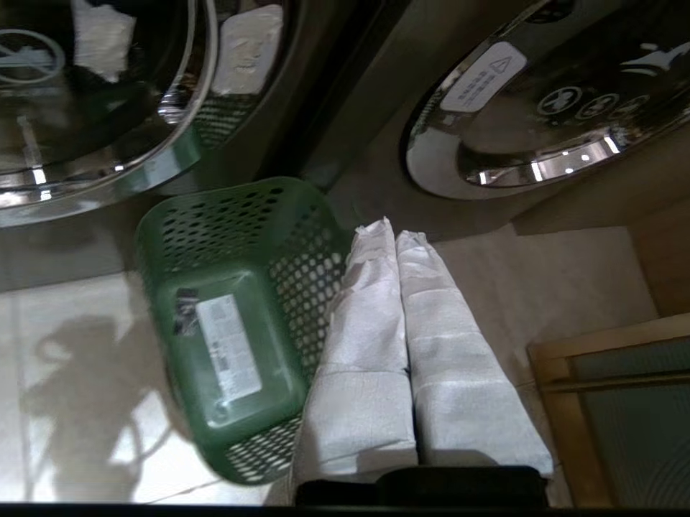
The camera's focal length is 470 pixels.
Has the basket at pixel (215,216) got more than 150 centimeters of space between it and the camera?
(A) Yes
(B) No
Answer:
B
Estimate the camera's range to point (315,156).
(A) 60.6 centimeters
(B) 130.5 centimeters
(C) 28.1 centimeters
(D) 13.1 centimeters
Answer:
A
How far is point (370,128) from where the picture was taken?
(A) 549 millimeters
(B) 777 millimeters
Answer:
A
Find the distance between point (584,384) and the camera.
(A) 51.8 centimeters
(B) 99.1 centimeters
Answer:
B
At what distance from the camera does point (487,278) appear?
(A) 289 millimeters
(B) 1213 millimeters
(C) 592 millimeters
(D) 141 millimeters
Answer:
B
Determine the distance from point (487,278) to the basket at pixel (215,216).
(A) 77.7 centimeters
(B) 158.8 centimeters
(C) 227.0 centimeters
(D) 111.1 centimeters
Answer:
A
